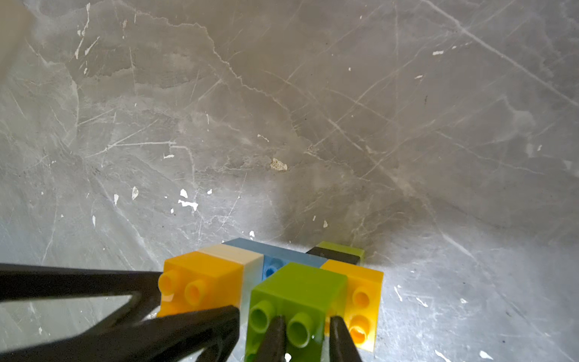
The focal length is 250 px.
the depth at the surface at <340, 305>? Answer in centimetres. 9.9
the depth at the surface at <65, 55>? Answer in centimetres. 28.8
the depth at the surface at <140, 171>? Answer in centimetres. 24.6
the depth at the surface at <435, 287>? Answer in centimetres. 14.8
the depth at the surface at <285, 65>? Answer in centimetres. 18.8
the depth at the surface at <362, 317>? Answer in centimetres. 10.9
